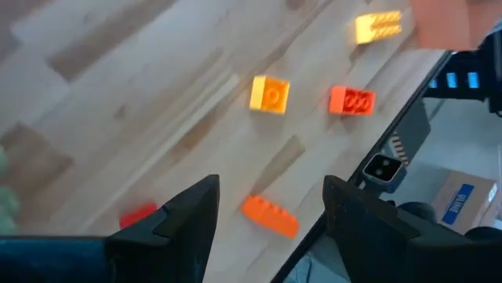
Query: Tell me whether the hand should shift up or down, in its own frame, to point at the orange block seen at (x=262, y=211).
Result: Down
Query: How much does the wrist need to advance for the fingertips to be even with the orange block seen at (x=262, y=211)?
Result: 14.0 cm
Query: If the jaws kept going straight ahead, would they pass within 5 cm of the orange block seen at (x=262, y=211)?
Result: No
